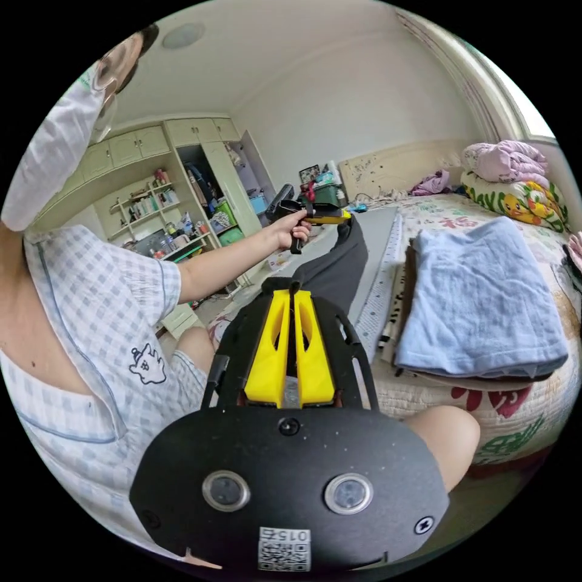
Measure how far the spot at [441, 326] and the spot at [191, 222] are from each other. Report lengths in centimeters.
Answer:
My estimate is 344.1 cm.
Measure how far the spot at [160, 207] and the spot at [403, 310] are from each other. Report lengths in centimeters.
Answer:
My estimate is 360.4 cm.
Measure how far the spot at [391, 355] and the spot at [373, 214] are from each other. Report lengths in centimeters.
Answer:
My estimate is 160.9 cm.
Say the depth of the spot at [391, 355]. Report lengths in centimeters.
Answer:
The depth is 29.8 cm.
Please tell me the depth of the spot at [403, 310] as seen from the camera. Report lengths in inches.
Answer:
About 14.4 in from the camera.
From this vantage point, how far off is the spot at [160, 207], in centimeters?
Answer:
231.0 cm.
